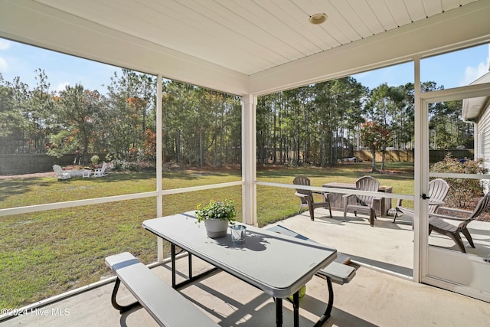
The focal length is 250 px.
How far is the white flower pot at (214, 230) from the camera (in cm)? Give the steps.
Edge pixels: (204, 224), (228, 224)
True size ≈ 20.3 cm
Size in pixels = 228 - 204 = 24 px
Depth = focal length × true size / size in pixels = 250 × 20.3 / 24 = 211.5 cm
